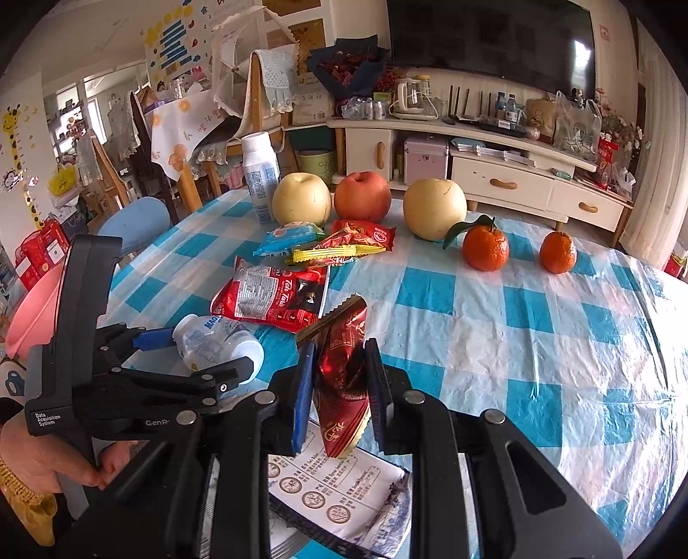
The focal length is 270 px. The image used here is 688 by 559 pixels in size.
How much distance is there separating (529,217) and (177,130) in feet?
6.37

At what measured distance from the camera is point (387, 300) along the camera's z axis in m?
0.25

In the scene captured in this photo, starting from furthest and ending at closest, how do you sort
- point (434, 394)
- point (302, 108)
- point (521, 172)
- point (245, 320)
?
point (302, 108), point (521, 172), point (245, 320), point (434, 394)

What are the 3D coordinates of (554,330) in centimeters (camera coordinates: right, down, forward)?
(21.1, 4.9, 19.3)

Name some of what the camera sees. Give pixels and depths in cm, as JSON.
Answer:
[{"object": "red wrapper", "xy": [342, 366], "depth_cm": 10.7}]

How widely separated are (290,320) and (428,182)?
0.22 metres

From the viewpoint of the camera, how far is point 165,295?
28.1cm

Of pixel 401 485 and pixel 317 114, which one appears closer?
pixel 401 485

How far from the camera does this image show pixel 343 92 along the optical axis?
1.12m

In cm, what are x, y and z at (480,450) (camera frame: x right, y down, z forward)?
(4.0, 4.9, 5.6)

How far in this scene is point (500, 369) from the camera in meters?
0.18

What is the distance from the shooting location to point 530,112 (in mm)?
924

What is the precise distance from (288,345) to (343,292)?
7.8 centimetres

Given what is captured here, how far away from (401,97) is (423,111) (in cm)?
14.8

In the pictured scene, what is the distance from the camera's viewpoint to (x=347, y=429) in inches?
3.94

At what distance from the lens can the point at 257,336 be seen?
229 mm

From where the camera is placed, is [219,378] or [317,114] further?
[317,114]

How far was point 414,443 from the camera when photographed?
2.45 inches
